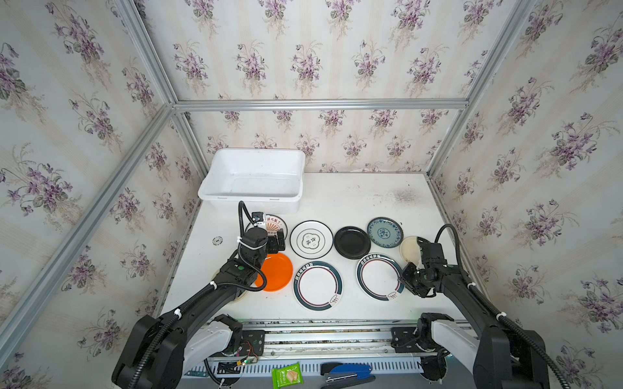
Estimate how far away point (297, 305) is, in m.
0.81
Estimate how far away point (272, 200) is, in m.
0.93
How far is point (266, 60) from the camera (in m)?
0.91
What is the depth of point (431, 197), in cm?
116.2
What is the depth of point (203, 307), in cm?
48.0
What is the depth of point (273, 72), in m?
0.94
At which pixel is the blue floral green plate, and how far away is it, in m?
(386, 233), 1.011 m
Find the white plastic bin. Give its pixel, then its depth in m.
(268, 181), 1.198 m
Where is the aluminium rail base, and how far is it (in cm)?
(312, 344), 75.2 cm
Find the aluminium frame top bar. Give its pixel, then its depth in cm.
(457, 102), 99.1 cm
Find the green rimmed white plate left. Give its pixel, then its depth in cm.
(318, 286), 85.5 cm
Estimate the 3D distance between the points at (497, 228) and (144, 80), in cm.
136.5
